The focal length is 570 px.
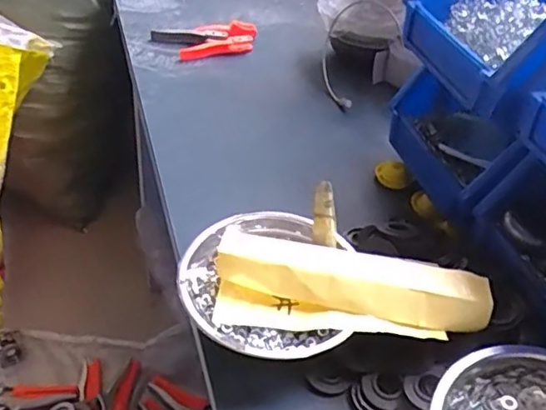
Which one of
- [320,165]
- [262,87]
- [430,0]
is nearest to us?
[430,0]

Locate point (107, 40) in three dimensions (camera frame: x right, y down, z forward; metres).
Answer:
(-0.329, -0.328, 1.129)

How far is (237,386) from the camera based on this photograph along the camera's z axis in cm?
47.5

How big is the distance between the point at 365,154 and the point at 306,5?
0.439 metres

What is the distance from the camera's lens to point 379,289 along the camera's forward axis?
1.589 ft

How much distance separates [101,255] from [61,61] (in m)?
0.452

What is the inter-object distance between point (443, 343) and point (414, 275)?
0.061m

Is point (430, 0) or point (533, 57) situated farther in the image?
point (430, 0)

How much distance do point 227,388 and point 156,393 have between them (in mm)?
628

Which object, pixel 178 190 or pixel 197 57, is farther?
pixel 197 57

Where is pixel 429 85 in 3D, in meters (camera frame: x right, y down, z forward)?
(0.190, -0.145, 0.687)

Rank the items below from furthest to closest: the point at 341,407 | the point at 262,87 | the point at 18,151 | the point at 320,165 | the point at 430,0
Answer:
the point at 18,151 → the point at 262,87 → the point at 320,165 → the point at 430,0 → the point at 341,407

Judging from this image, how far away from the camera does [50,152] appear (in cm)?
124.6

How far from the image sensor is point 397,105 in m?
0.704

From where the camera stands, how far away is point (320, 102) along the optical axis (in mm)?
828

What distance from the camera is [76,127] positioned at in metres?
1.239

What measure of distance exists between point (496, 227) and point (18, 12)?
36.35 inches

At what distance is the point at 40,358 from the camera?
107.9 cm

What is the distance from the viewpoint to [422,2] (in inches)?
23.79

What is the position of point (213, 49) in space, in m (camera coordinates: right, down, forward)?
(-0.096, -0.250, 0.913)

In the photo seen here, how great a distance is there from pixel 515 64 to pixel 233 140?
349 millimetres

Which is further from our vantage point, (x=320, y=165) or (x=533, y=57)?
(x=320, y=165)

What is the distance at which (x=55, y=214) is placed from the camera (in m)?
1.309
